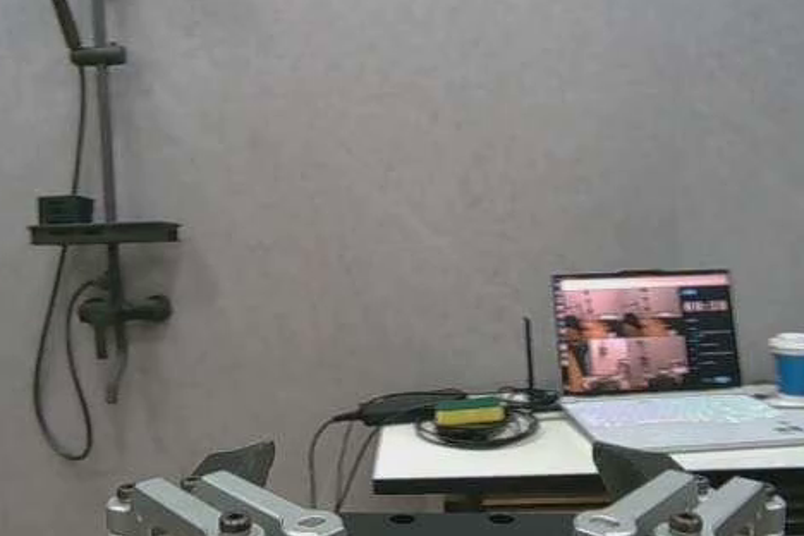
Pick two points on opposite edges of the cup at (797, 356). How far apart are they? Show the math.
Physical size ~ 12.0 cm
Opposite edges: (797, 332), (797, 397)
Size in pixels = 397 - 332 = 65 px
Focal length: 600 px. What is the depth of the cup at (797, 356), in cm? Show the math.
Distance = focal length * physical size / size in pixels = 600 * 12.0 / 65 = 110.8 cm
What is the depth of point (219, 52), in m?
1.206
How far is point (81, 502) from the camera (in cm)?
126.9
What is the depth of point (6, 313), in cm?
123.7
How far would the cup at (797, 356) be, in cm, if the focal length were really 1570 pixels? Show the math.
Distance = focal length * physical size / size in pixels = 1570 * 12.0 / 65 = 289.8 cm
